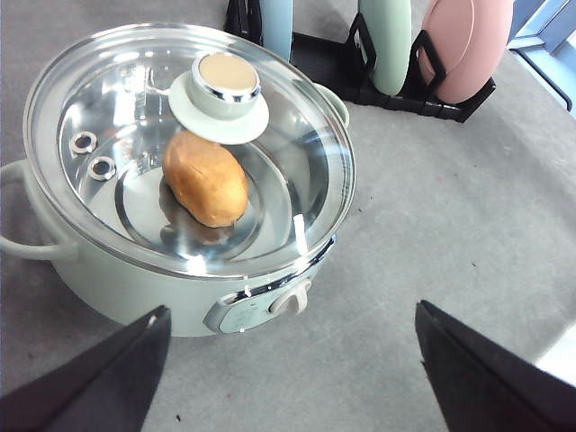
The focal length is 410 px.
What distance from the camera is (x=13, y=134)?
0.414 meters

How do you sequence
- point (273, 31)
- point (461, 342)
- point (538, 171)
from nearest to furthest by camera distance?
point (461, 342), point (273, 31), point (538, 171)

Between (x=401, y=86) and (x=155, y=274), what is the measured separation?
0.504 meters

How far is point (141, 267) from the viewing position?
0.812ft

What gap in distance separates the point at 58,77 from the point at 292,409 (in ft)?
1.069

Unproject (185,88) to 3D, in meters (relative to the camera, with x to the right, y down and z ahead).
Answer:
(-0.078, -0.087, 0.281)

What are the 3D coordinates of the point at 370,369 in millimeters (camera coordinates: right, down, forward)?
(70, 153, 408)

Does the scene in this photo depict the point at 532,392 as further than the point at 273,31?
No

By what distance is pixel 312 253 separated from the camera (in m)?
0.296

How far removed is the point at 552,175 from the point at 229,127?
0.646 meters

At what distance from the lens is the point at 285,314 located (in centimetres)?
40.8

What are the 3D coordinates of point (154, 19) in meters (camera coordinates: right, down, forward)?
(-0.205, -0.276, 0.579)

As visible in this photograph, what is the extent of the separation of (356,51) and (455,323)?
1.950ft

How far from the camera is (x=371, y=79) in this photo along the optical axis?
2.038 ft

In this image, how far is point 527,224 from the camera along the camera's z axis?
0.615 metres

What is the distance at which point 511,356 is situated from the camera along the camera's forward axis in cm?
9.3

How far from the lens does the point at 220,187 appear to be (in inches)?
13.42

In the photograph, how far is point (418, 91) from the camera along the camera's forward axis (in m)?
0.666

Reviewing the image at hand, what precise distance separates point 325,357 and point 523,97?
2.330ft

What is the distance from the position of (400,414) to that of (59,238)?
1.091 feet

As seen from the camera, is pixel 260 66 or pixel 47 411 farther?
pixel 260 66

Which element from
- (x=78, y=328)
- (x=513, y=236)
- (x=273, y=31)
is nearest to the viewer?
(x=78, y=328)

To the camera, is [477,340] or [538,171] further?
[538,171]
